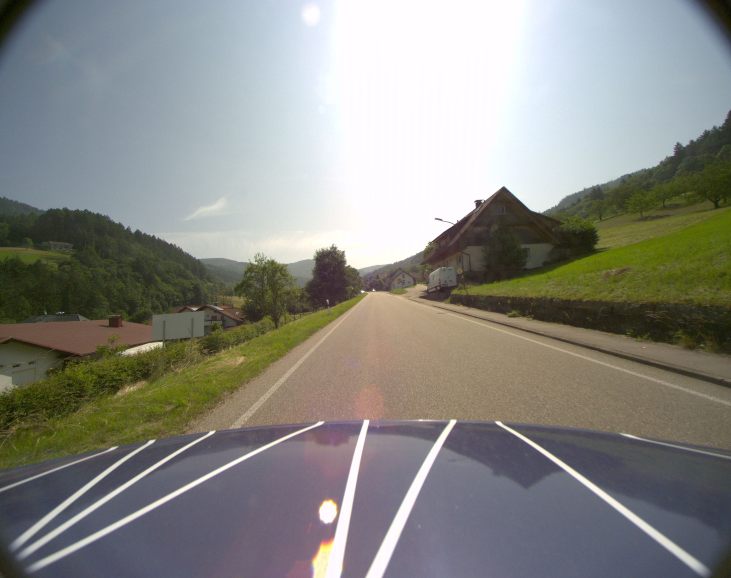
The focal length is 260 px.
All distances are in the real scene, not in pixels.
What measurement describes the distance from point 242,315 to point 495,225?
5091 centimetres

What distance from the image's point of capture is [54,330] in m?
27.1

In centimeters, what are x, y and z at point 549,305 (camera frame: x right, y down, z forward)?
(688, 50, 967)

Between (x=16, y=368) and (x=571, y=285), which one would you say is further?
(x=16, y=368)

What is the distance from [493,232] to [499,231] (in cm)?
59

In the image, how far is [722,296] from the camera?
17.0 feet

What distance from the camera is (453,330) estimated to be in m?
10.2

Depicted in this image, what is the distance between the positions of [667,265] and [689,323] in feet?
10.3

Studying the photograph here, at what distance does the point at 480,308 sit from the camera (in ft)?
51.9

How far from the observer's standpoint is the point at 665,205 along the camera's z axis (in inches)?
2865

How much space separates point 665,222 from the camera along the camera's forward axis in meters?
48.8

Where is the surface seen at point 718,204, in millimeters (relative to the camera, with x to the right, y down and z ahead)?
(76208, -18905, 55598)

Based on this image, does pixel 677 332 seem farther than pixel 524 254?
No

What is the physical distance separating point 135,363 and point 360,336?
40.7 ft

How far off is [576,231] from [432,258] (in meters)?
17.4

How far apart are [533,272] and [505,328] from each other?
2317 cm

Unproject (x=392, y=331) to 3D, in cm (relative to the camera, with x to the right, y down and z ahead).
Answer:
(106, 160, 1047)

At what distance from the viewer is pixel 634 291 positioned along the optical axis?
276 inches

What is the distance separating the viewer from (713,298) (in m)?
5.24

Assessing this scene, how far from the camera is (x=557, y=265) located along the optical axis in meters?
28.5

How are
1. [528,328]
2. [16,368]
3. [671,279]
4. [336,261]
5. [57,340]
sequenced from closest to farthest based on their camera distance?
1. [671,279]
2. [528,328]
3. [16,368]
4. [57,340]
5. [336,261]

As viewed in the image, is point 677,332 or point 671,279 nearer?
point 677,332

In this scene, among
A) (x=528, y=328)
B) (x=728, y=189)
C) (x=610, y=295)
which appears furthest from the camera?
(x=728, y=189)
